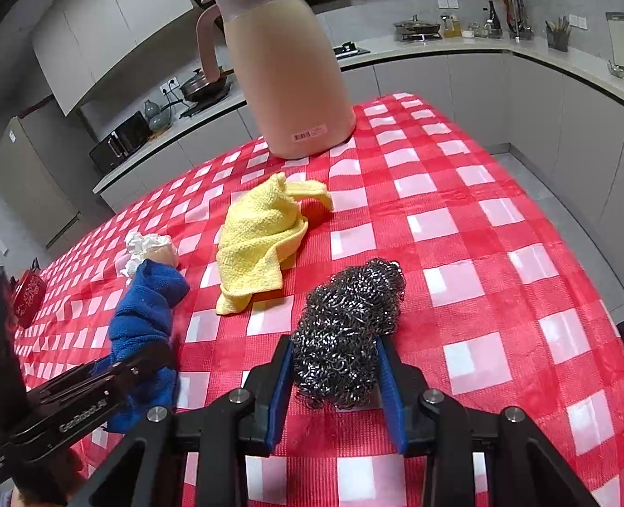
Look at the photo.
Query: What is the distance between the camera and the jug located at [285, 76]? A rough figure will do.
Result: 0.26 m.
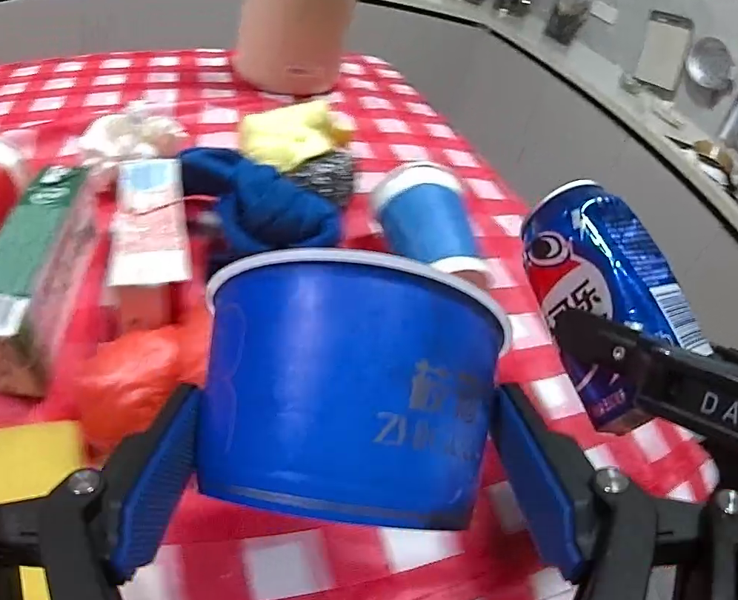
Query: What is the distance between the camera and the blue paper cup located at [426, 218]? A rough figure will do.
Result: 0.27 m.
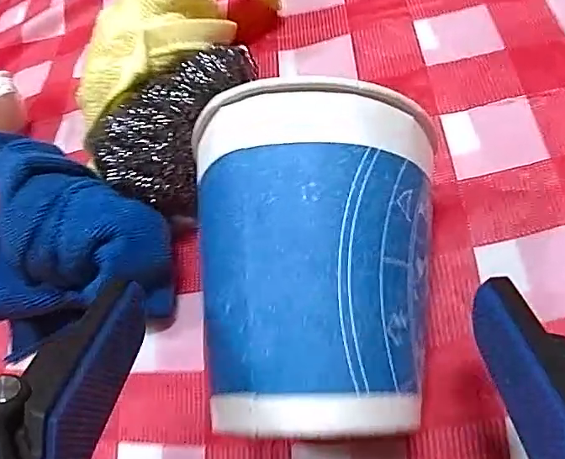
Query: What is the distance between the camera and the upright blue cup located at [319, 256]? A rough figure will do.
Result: 0.11 m.
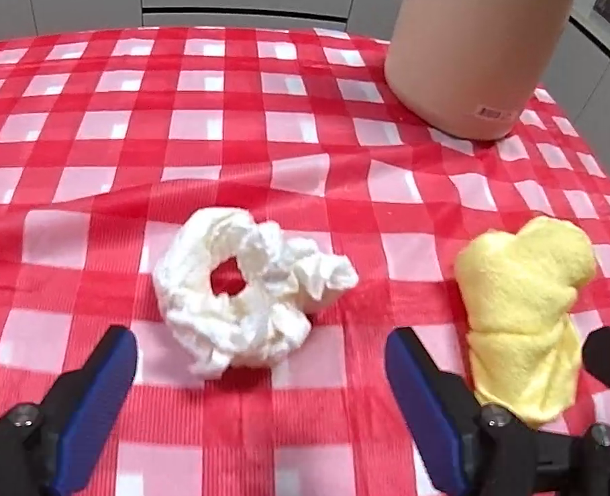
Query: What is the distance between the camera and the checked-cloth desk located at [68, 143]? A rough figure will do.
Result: 0.22 m.
